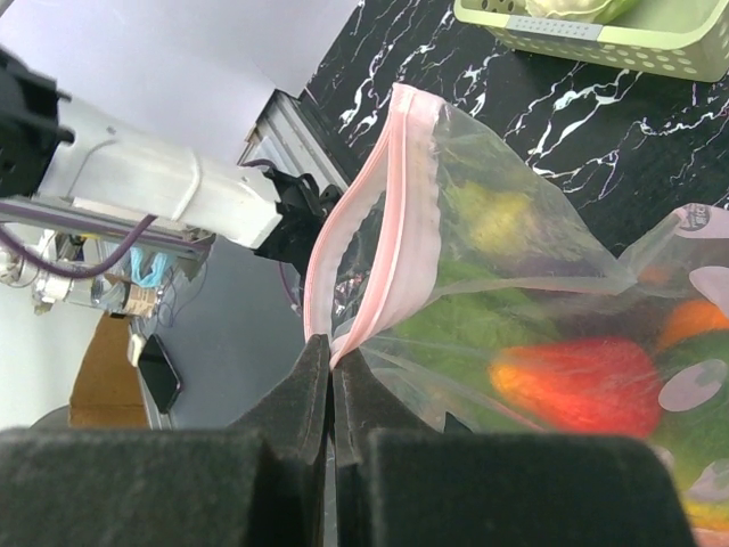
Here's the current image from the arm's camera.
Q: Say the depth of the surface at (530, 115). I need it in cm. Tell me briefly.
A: From the lens, the surface at (530, 115) is about 46.4cm away.
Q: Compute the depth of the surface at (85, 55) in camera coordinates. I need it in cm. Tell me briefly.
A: From the lens, the surface at (85, 55) is about 59.9cm away.
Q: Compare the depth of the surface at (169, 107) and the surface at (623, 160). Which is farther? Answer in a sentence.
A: Between the surface at (169, 107) and the surface at (623, 160), the one lying at greater depth is the surface at (169, 107).
